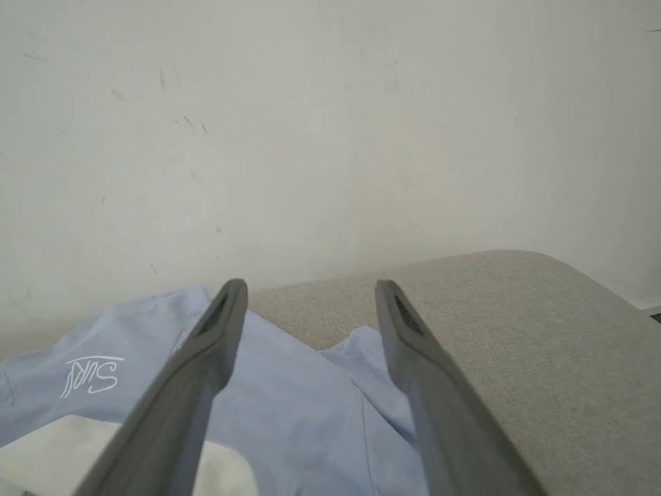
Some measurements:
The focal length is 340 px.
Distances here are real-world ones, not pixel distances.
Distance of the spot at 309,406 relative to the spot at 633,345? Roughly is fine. 27 cm
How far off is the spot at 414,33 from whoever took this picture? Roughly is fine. 43 cm
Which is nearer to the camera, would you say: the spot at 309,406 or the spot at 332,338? the spot at 309,406
